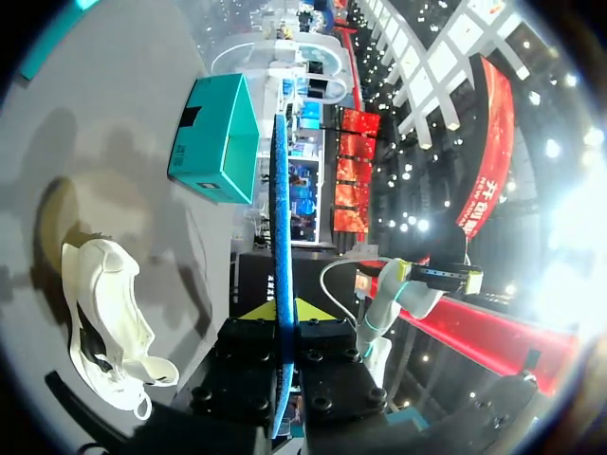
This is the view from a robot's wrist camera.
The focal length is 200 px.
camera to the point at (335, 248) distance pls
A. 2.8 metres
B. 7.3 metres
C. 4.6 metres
B
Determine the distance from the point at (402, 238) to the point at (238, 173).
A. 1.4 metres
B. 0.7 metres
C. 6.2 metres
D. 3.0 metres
C
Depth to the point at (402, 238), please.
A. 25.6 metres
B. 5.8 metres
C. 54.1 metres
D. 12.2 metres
B
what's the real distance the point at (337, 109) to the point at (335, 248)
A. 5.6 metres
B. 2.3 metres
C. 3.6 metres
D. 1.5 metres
A
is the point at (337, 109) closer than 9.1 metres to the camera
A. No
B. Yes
B
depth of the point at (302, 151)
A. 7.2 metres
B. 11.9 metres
A
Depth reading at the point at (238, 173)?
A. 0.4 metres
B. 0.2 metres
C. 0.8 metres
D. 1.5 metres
C
